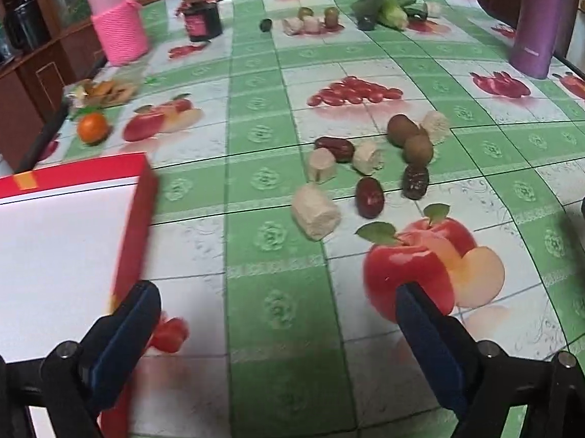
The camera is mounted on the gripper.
(1) Coming at the beige sugarcane chunk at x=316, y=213 from the same side as the dark jar at x=203, y=22: is that the left or right in the camera image?
A: right
B: left
Solution: B: left
(2) At a constant speed, which of the dark jar at x=203, y=22 or the beige sugarcane chunk would the camera reach sooner if heading straight for it?
A: the beige sugarcane chunk
B: the dark jar
Solution: A: the beige sugarcane chunk
(3) Swinging the camera left or right would put the pink knitted jar at x=120, y=31 farther from the centre of view. Which is it?
A: left
B: right
Solution: B: right
(4) With only the camera's flash as light, would the dark jar at x=203, y=22 receive more flash light than the beige sugarcane chunk?
A: yes
B: no
Solution: B: no
(5) A snug case is made for the dark jar at x=203, y=22 and another for the beige sugarcane chunk. Which case should the gripper reach for to store the beige sugarcane chunk, the bigger box or the smaller box?
A: the smaller box
B: the bigger box
Solution: A: the smaller box
(6) Going from the top of the image toward the bottom, which do you get to later: the dark jar at x=203, y=22 or the beige sugarcane chunk?
A: the dark jar
B: the beige sugarcane chunk
Solution: B: the beige sugarcane chunk
